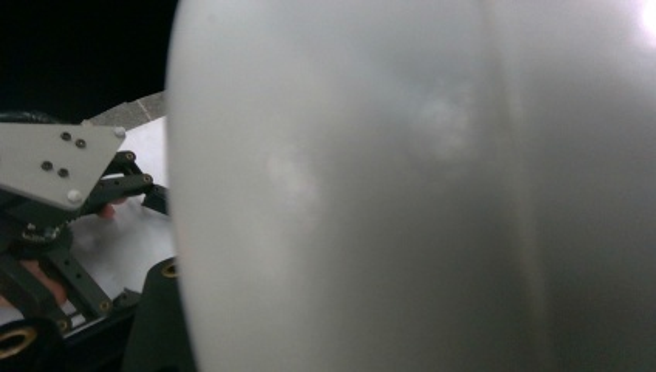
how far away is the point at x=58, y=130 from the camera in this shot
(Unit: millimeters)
178 mm

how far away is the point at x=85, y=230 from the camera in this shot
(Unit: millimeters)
285 mm

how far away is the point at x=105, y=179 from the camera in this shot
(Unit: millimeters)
241 mm

